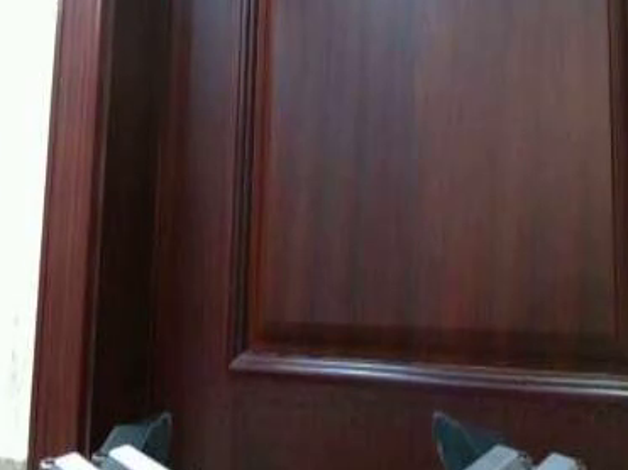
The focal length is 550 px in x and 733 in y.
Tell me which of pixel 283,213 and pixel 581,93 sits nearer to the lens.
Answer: Pixel 581,93.
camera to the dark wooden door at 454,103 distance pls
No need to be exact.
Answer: 57 cm.
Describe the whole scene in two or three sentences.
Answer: A dark reddish-brown wooden surface with a molded panel fills most of the view, with a matching frame on the left. A bright white area lies beyond the frame at the far left. Two dark gripper tips with pale, light-coloured parts show along the bottom.
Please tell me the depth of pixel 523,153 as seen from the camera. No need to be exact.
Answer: 54 cm.
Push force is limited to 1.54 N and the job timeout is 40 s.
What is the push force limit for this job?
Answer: 1.54 N
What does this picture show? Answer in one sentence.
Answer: It shows a close view of a dark reddish-brown wooden door with a raised panel border, with parts of a gripper at the bottom edge.
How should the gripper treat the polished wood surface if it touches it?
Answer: Touch gently to avoid scratching it.
